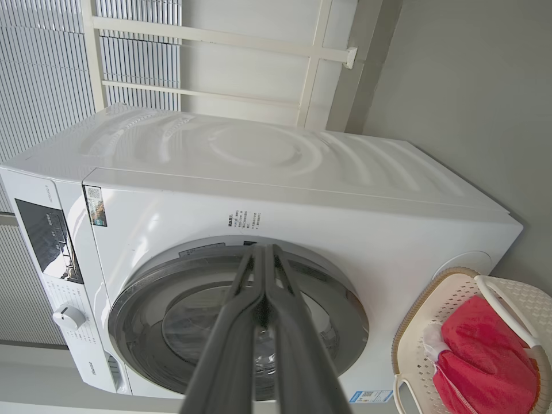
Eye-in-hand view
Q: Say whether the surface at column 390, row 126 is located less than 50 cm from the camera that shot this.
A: no
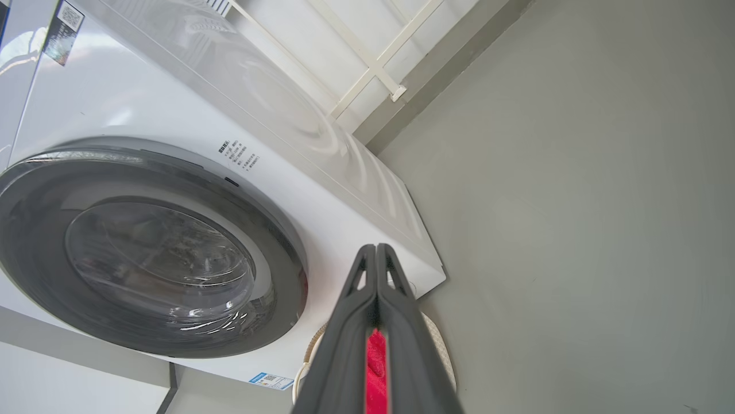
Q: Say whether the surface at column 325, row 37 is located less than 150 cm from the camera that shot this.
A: yes
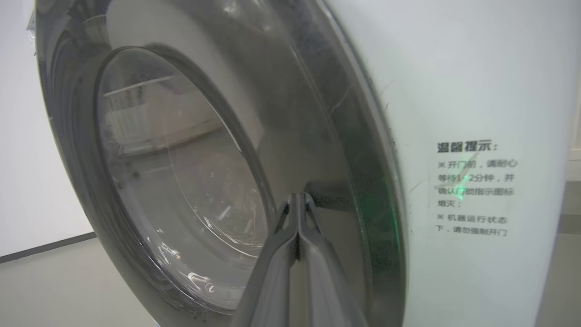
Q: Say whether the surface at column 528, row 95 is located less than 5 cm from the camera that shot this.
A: no
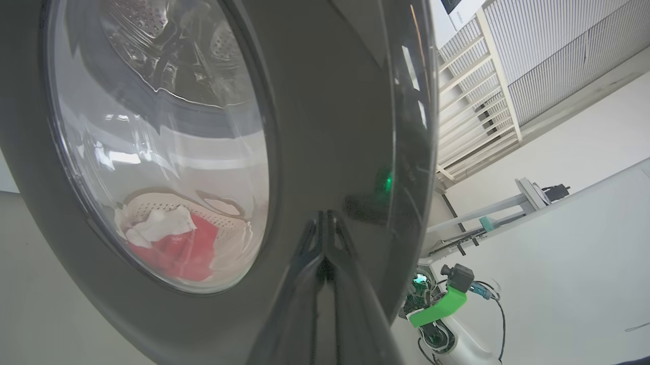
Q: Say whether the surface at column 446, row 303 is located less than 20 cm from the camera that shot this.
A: no
